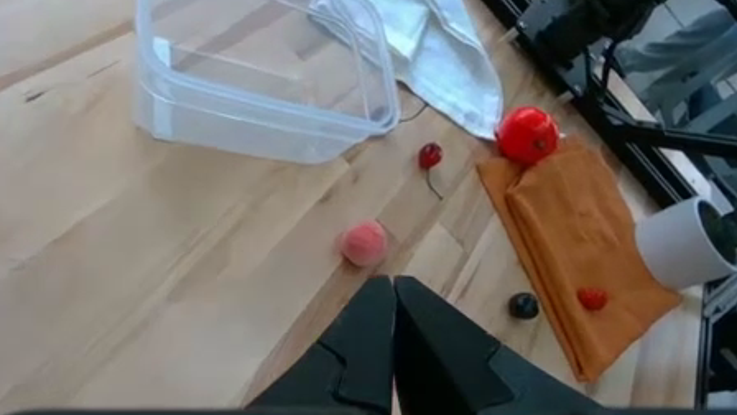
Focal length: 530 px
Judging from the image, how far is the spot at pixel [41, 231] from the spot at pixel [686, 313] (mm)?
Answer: around 694 mm
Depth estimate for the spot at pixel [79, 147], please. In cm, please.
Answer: around 31.6 cm
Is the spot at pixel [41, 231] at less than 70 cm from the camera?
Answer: yes
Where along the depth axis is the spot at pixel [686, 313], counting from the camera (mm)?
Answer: around 662 mm
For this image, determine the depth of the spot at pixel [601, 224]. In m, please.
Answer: around 0.615 m
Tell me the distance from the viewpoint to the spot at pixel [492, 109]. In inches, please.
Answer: around 23.1 in
